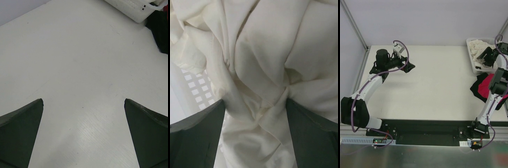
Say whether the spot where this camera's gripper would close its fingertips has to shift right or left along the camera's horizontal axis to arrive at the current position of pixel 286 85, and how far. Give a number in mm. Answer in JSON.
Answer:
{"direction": "right", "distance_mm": 27}

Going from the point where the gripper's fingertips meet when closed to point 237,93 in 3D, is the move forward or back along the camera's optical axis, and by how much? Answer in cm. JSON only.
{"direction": "back", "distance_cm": 2.0}

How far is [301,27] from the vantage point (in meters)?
0.089

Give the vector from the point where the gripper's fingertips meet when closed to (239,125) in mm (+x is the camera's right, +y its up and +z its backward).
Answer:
(-18, -26, -1)

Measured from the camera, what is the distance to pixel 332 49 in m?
0.093

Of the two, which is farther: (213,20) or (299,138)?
(213,20)

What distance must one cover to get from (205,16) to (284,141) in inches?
5.53

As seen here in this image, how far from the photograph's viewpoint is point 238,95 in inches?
5.13

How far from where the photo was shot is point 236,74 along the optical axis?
0.125 m

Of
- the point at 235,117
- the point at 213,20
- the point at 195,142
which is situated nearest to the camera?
the point at 195,142

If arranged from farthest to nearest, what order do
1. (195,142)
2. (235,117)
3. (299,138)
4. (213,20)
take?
(235,117)
(213,20)
(299,138)
(195,142)

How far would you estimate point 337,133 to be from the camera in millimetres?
54

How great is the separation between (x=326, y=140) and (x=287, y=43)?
0.206 ft

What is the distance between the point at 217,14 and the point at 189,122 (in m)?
0.088

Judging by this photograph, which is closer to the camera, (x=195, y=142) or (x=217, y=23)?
(x=195, y=142)

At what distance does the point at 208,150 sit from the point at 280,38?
0.297 feet

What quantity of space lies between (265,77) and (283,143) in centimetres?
7.2

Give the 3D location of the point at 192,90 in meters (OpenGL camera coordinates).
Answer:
(-0.080, -0.009, -0.181)

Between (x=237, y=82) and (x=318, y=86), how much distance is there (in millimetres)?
71

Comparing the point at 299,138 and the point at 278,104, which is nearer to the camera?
the point at 299,138

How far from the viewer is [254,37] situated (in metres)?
0.099

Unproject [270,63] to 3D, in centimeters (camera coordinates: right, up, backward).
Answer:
(1.2, 1.6, -10.4)

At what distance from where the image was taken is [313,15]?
86 mm

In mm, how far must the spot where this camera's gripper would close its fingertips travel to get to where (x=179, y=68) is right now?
108

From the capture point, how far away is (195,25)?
0.139m

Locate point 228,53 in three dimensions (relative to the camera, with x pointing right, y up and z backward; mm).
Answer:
(-21, 25, -116)

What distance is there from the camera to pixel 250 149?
0.149 meters
